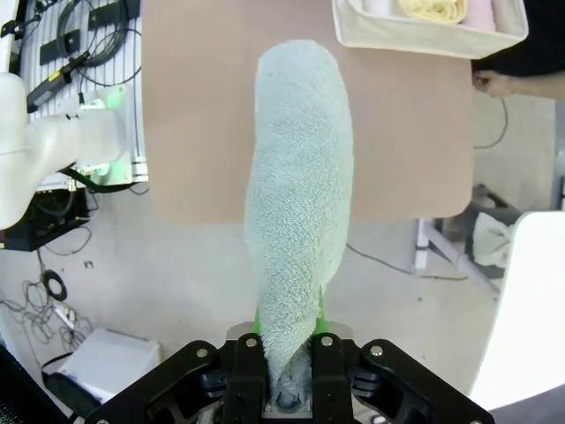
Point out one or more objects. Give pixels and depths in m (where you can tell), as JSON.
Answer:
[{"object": "grey-blue cone towel", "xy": [296, 195], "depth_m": 0.125}, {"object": "white roll", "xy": [377, 6]}, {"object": "pink roll", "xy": [481, 10]}]

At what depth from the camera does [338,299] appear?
5.246 feet

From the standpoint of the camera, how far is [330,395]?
0.078 metres

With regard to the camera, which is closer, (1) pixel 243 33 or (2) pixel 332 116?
(2) pixel 332 116

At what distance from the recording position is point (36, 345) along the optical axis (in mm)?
1951

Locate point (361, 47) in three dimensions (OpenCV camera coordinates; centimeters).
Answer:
(13.0, -28.6, 46.8)

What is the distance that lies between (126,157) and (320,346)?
0.728 m

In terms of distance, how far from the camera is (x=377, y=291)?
1565 millimetres

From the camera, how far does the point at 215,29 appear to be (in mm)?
476

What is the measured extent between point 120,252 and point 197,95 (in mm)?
1389

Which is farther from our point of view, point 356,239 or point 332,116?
point 356,239

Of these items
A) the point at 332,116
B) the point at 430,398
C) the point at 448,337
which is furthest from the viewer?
the point at 448,337

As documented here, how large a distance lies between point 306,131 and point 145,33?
21.07 inches

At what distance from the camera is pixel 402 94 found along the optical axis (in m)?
0.485

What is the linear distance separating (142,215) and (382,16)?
1.503 meters

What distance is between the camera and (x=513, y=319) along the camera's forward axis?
597 mm

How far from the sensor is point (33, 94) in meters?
0.617

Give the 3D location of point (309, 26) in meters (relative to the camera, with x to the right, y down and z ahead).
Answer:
(0.044, -0.321, 0.466)
